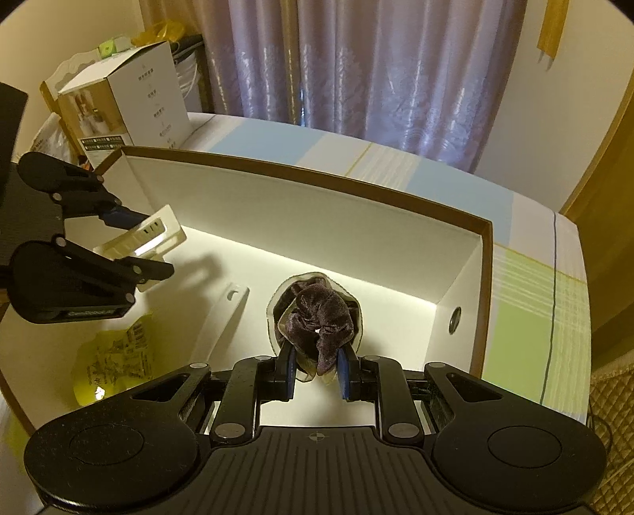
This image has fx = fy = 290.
Measured from the camera, point (426, 180) is 35.8 cm away.
Straight-line distance, point (369, 122) to point (350, 102): 14.1 cm.
The depth of point (369, 122) is 125.8 cm.
From point (254, 458) to point (511, 140) it is 93.9 cm.
